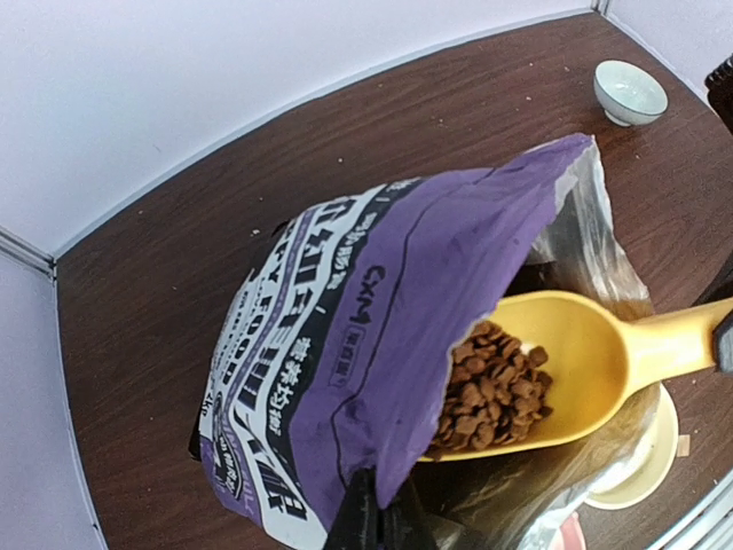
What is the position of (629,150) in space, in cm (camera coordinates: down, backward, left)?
(-18.3, -42.4, -34.3)

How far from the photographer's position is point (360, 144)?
1.556ft

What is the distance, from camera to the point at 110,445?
1.233ft

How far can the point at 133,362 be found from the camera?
411 millimetres

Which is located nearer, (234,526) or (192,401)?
(234,526)

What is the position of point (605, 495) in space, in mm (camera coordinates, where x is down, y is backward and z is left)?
(187, -268, -204)

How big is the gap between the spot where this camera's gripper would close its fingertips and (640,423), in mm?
105

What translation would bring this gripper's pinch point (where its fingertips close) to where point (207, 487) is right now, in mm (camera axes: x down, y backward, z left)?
(162, -255, 181)

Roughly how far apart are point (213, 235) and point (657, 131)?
0.640m

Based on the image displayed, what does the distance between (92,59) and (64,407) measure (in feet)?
1.525

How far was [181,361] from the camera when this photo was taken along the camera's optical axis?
403 millimetres

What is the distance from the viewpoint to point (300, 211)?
1.474ft

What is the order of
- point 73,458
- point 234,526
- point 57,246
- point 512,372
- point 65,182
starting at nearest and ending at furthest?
1. point 512,372
2. point 234,526
3. point 73,458
4. point 65,182
5. point 57,246

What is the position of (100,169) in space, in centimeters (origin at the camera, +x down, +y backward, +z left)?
(-17.5, -45.8, 41.3)

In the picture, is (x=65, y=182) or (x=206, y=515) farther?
(x=65, y=182)

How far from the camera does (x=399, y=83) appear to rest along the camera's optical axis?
510mm

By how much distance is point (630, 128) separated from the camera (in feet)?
1.432

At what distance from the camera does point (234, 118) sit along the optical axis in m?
0.514

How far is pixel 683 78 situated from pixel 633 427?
728mm

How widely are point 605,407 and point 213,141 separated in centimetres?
58.5

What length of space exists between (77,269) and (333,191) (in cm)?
42.9

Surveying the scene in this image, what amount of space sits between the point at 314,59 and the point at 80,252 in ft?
1.548

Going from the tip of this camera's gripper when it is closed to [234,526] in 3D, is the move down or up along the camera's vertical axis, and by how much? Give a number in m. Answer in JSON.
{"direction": "down", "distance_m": 0.197}

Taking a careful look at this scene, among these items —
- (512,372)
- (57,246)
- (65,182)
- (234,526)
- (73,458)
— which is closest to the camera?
(512,372)

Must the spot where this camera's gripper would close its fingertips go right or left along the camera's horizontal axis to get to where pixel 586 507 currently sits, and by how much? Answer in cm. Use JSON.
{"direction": "right", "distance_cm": 20.2}

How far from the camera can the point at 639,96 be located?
415 mm

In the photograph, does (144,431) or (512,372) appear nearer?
(512,372)
